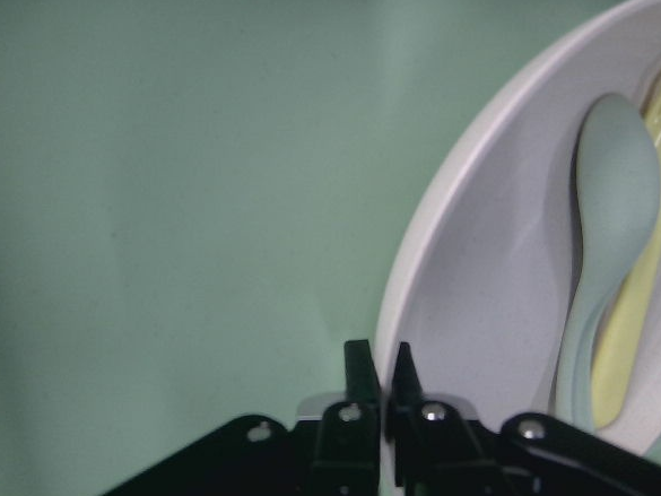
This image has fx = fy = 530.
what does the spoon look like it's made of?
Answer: Plastic or silicone, by the look
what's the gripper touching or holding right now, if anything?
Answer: Its black jaws are closed around the rim of the white dish.
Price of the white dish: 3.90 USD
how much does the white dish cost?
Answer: The white dish costs 3.90 USD.
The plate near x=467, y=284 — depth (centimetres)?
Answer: 17.6 cm
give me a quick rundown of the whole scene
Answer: A black gripper is at the rim of a white dish on a plain green surface. Inside the dish are a pale grey-green spoon and a yellow utensil, partly cut off by the frame. The left side of the view is empty.
